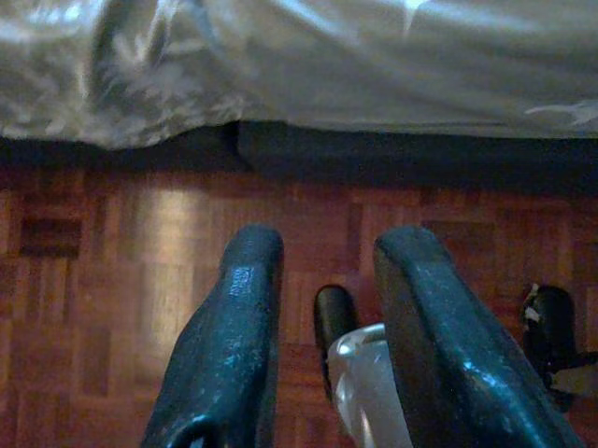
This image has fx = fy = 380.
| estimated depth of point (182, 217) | 699mm |
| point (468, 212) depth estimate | 666mm |
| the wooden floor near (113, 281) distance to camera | 706mm |
